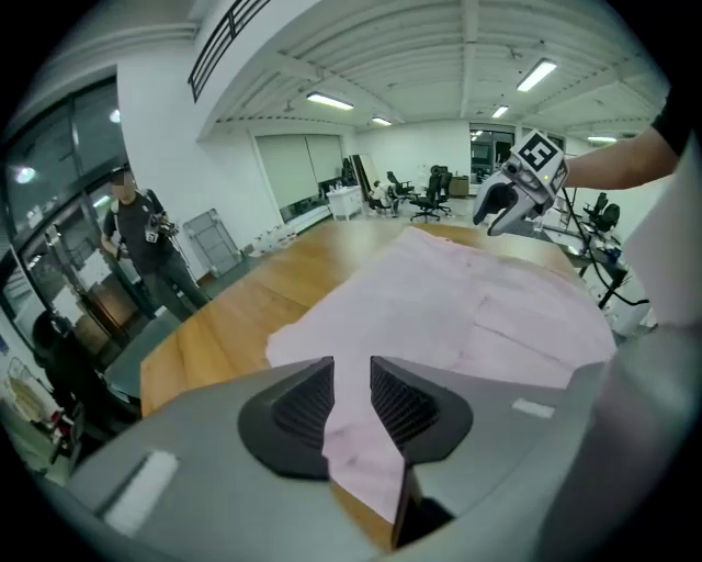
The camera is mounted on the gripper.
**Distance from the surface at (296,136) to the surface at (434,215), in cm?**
Best guess: 408.4 centimetres.

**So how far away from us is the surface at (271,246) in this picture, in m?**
About 3.349 metres.

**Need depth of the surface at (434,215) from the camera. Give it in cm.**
Around 343.8 centimetres.

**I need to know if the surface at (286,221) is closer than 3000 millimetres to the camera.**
Nope

